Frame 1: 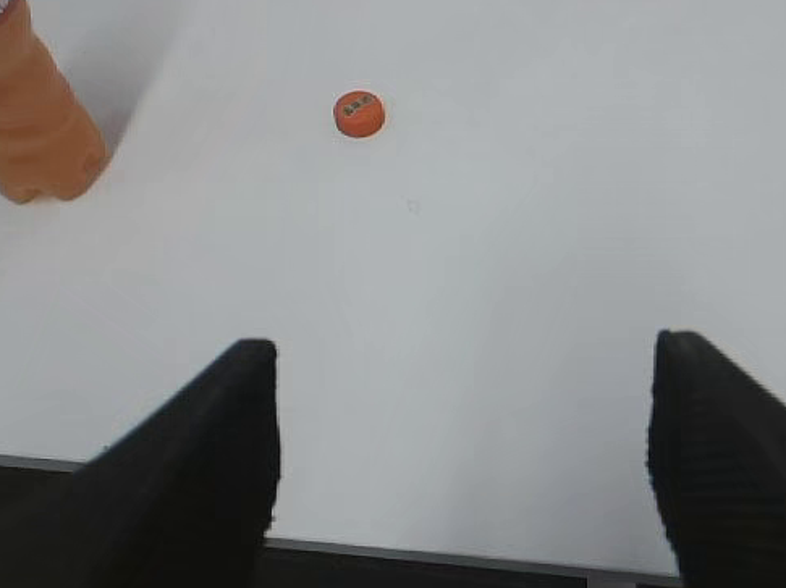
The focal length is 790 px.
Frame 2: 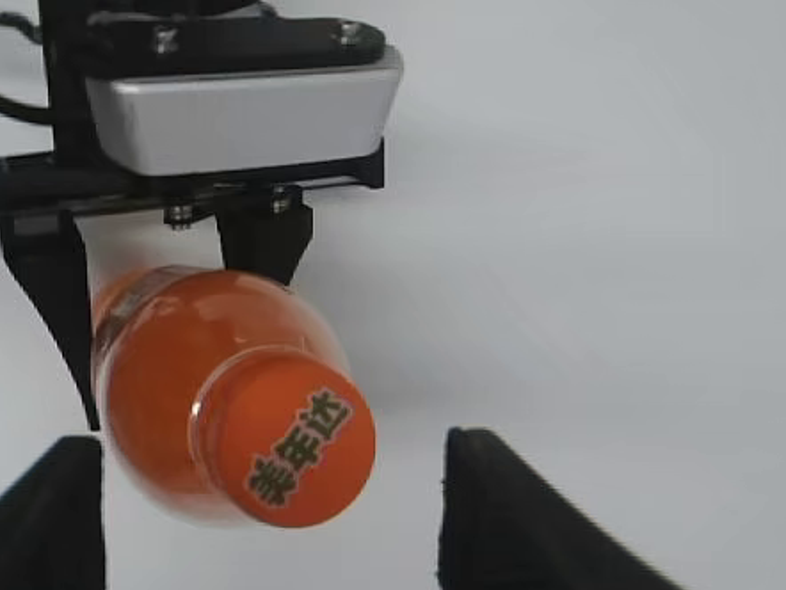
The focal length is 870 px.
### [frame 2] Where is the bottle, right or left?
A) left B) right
A) left

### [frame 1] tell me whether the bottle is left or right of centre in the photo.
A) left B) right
A) left

